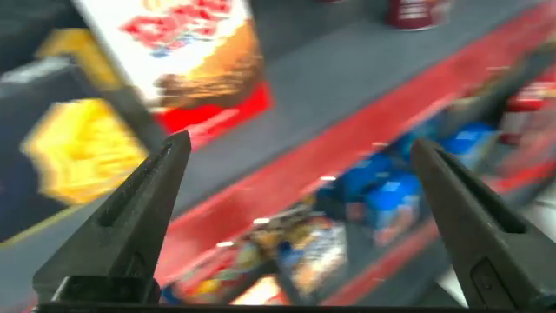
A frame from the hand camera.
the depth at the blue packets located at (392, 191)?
Somewhere near 21.6 in.
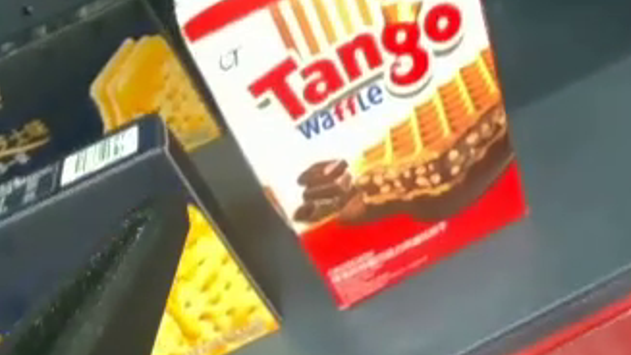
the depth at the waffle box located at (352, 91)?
Somewhere near 9.2 in.
